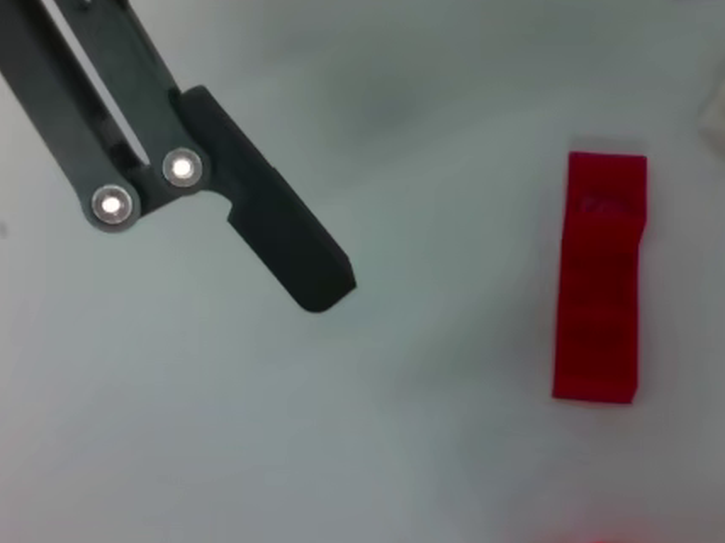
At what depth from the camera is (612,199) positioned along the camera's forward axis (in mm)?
205

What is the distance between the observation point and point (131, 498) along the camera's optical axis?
0.211m

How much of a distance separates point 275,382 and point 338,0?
0.087 m

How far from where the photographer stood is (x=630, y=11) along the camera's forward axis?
0.735 ft

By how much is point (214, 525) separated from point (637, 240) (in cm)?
10.2

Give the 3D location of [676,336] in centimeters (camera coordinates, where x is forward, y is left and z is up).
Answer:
(20.7, -6.3, -1.3)

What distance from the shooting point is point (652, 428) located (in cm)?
20.3

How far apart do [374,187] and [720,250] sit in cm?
7.3

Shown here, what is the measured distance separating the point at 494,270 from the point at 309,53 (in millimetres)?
65

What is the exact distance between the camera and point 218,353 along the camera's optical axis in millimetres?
217

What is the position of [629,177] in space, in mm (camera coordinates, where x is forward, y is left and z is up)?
(206, -53, 19)

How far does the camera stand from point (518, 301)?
0.698ft

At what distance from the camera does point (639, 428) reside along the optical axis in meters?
0.203

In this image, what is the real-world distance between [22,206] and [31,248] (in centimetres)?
1.0

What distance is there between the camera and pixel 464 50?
0.744 feet

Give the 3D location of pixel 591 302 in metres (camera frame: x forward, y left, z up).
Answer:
(0.200, -0.045, -0.006)

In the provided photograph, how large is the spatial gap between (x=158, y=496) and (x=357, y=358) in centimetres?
4.9

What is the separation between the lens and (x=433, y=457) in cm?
20.6
